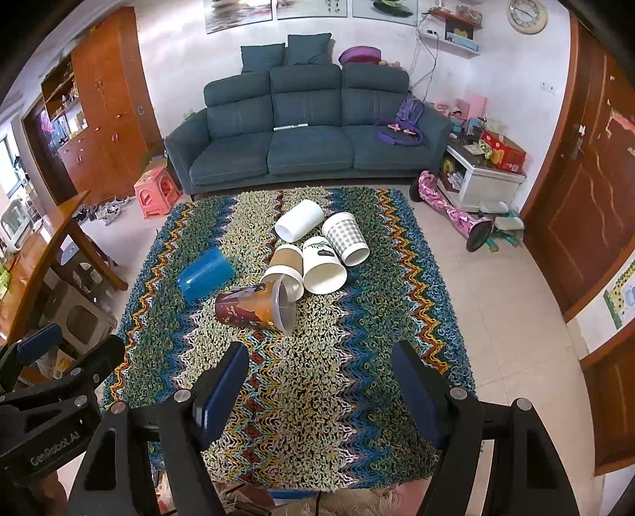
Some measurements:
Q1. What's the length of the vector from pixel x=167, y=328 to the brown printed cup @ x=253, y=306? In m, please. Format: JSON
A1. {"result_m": 0.200}

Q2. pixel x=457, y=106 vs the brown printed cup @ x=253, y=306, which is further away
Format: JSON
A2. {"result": "pixel x=457, y=106"}

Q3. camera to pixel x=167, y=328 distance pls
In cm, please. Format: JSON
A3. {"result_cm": 37.7}

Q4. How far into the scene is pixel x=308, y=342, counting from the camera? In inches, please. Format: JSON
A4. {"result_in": 14.4}

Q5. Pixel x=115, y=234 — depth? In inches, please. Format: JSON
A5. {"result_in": 62.6}

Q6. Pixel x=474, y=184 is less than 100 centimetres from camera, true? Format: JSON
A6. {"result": false}

